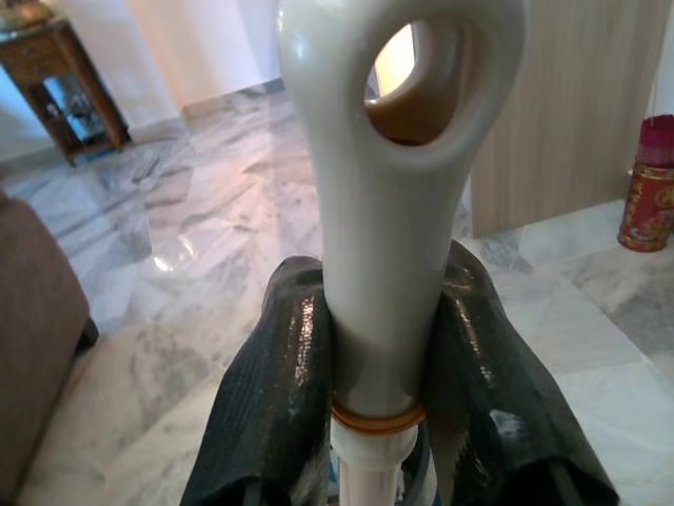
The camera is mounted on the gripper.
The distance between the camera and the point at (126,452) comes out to 101.0 centimetres.
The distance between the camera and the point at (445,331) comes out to 7.3 centimetres.
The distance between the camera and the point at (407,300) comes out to 6.8 centimetres.
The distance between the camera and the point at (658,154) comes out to 96.6 centimetres.
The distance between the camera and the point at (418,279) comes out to 6.7 centimetres.
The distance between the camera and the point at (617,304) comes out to 101.5 centimetres.
